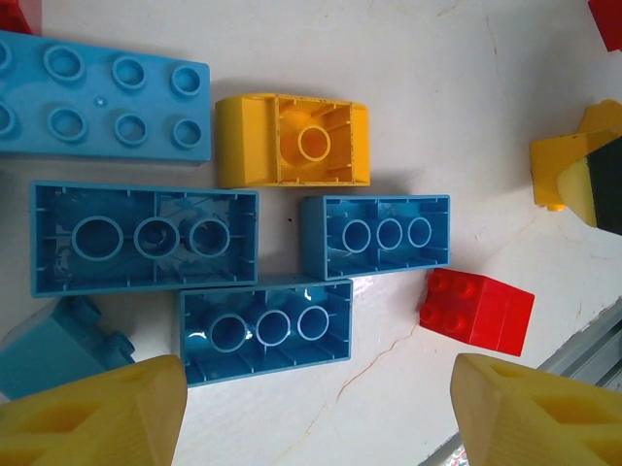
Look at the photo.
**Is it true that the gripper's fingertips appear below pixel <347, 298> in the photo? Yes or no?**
Yes.

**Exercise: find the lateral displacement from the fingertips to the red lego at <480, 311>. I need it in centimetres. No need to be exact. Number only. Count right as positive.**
7

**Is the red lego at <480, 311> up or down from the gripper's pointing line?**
down

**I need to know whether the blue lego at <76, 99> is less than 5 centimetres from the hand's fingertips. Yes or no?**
No.

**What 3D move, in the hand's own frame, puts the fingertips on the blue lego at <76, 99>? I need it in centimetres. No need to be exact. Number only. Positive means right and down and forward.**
[-7, -6, 4]

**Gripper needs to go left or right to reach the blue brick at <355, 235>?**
right

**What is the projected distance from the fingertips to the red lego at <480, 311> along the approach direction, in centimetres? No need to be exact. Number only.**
7

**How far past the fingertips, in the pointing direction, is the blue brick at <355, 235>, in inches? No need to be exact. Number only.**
3

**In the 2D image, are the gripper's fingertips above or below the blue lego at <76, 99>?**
Below.

